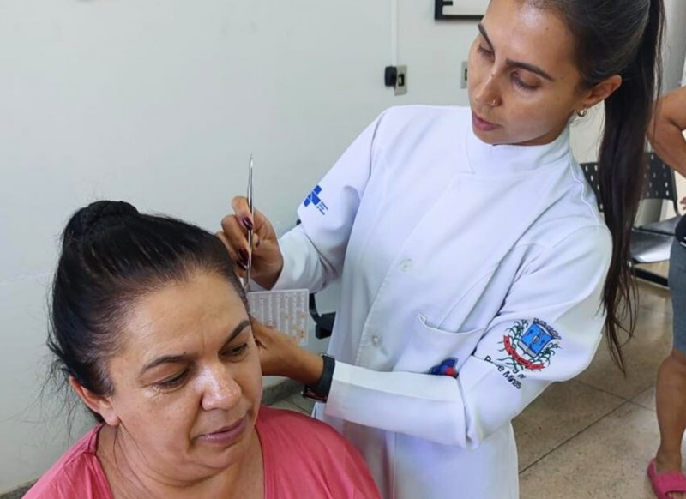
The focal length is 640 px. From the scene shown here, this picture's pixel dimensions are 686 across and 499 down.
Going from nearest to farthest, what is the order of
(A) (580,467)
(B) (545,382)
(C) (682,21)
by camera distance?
(B) (545,382)
(A) (580,467)
(C) (682,21)

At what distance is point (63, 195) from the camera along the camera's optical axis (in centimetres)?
185

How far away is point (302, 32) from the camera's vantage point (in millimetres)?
2207

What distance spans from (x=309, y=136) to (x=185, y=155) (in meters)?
0.50

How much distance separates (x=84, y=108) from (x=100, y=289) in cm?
113

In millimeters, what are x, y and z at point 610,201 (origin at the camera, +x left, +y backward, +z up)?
(-437, -1046, 78)

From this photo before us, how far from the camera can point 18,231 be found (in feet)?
5.90

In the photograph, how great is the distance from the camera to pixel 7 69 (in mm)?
1657

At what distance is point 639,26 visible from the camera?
93 cm

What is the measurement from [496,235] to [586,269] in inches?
5.7

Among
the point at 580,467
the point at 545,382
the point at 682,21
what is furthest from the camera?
the point at 682,21

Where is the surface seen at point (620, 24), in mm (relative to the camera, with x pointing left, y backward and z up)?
(-391, -904, 317)

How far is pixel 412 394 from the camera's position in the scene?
3.27ft

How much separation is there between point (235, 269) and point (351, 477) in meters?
0.39

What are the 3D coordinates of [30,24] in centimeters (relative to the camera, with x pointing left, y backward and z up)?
(81, -167, 58)

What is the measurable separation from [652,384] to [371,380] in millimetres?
2319

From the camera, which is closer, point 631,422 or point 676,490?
point 676,490

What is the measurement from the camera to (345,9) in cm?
229

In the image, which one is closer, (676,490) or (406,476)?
(406,476)

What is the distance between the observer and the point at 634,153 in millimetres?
1026

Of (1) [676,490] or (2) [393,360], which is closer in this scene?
(2) [393,360]

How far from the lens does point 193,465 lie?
2.85 ft

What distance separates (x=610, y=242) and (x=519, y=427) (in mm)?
1760
